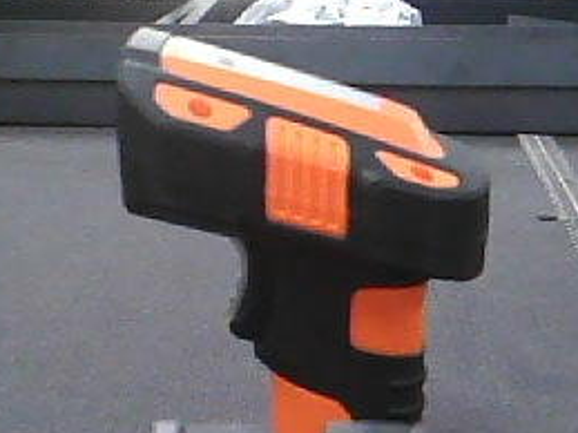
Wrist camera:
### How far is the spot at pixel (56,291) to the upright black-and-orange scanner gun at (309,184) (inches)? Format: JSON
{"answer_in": 14.2}

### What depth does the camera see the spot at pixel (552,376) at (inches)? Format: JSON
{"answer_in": 20.0}

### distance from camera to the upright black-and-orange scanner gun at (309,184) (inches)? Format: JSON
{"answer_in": 10.5}

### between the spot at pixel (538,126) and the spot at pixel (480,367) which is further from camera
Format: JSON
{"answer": "spot at pixel (538,126)"}

